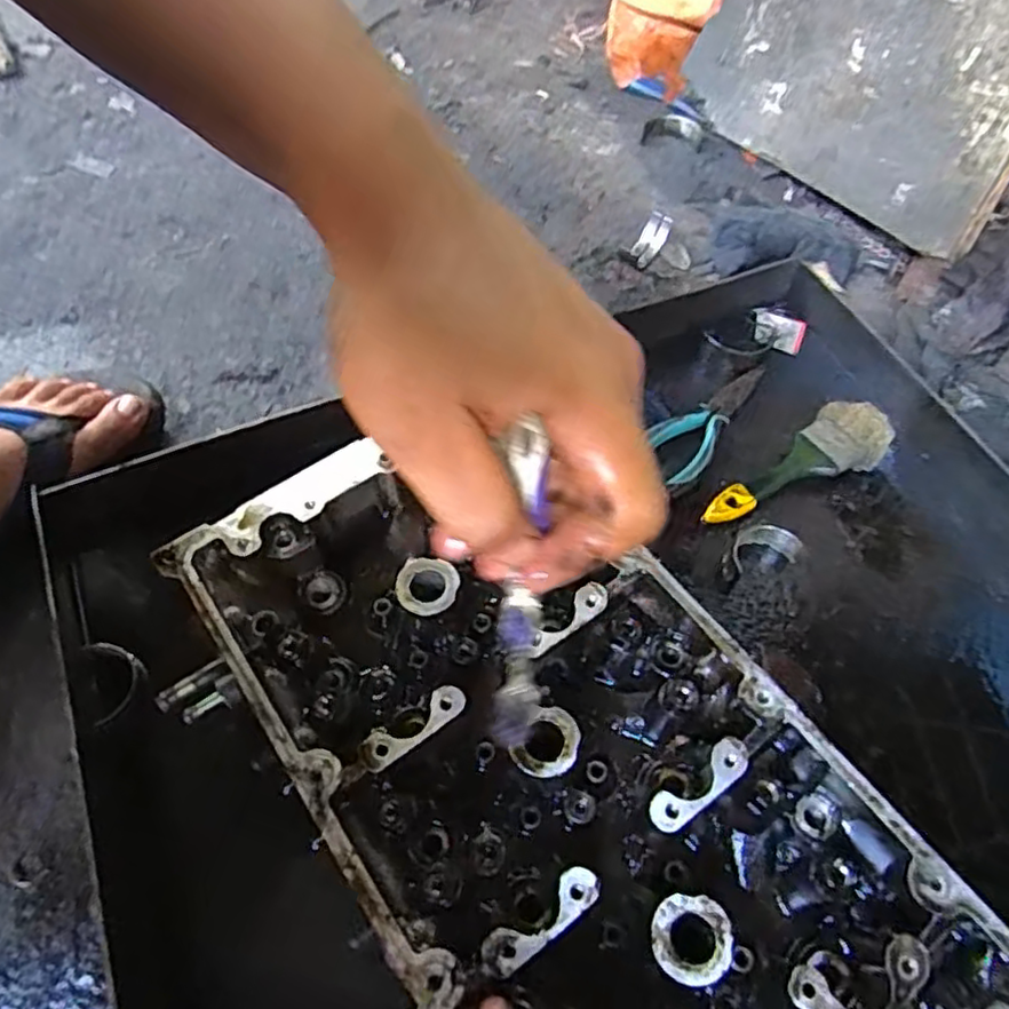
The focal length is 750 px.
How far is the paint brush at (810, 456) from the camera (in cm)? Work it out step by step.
Edges: (709, 504), (895, 436)
Actual size across the line of sight ~ 16.2 cm
Apparent size = sqrt((895 - 709)**2 + (504 - 436)**2) = 198 px
Depth = focal length * actual size / apparent size = 750 * 16.2 / 198 = 61.4 cm
